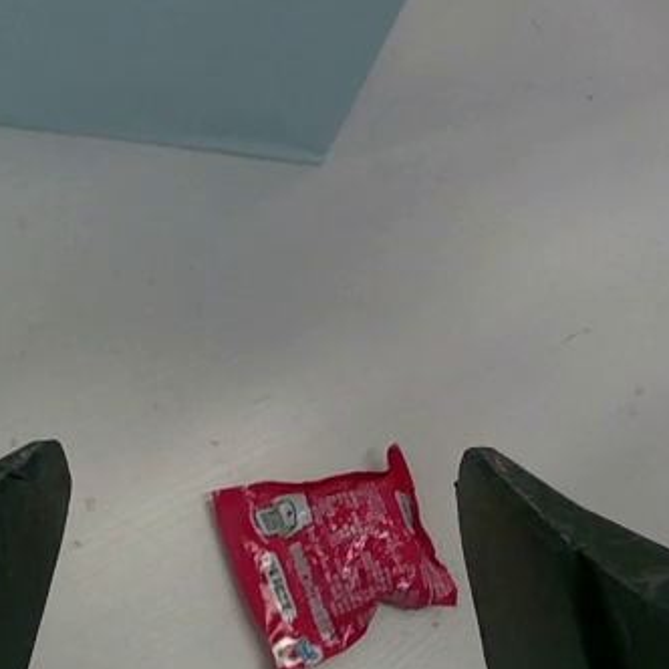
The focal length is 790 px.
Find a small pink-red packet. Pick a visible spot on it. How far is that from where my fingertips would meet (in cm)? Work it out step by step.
Where the fingertips would meet: pixel (258, 463), depth ≈ 14.9 cm
Small pink-red packet: pixel (327, 549), depth ≈ 37.0 cm
Forward = object depth − fingertip depth = 37.0 − 14.9 = 22.1 cm
Right of the fingertips ≈ 2.4 cm
Down from the fingertips ≈ 6.5 cm
Straight-line distance = √(forward² + right² + down²) = √(22.1² + 2.4² + 6.5²) = 23.2 cm
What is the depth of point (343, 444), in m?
0.41
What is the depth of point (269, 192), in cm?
46.0
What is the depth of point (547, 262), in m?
0.50
